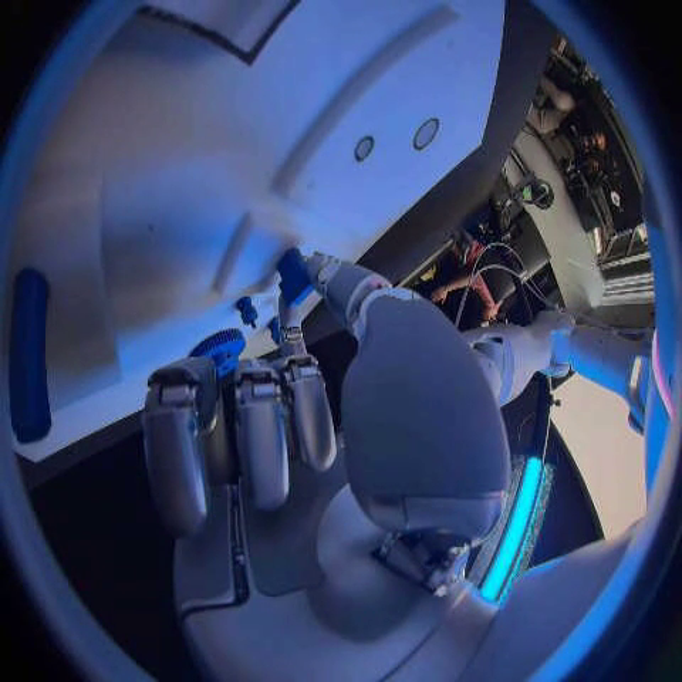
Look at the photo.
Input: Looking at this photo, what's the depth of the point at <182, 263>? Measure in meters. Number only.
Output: 0.075
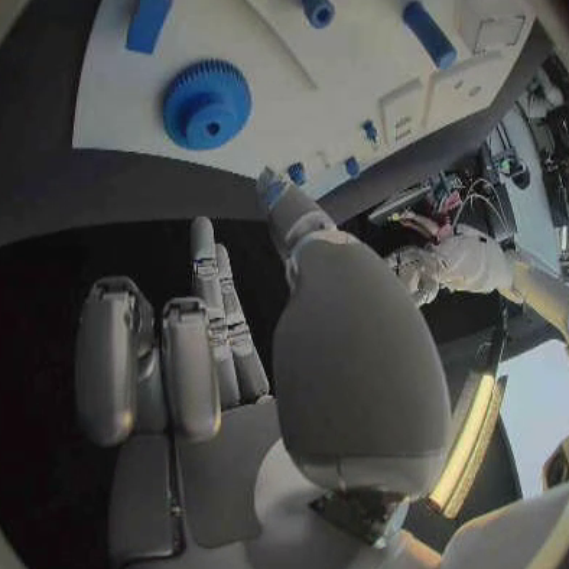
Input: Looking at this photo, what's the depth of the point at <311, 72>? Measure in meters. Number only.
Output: 0.113
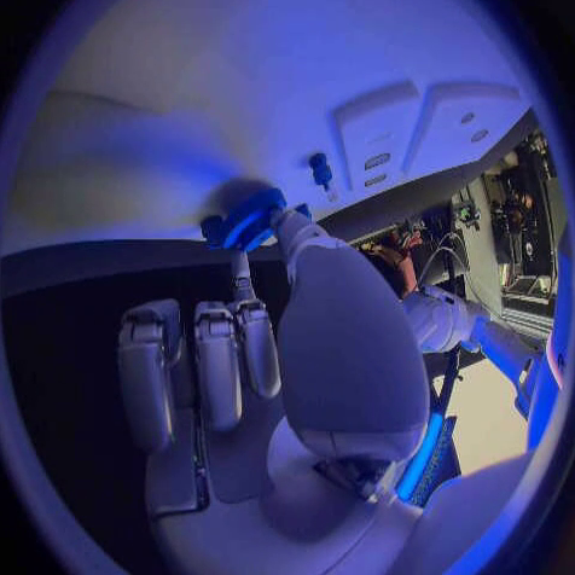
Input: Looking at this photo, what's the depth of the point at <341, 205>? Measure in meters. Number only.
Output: 0.216
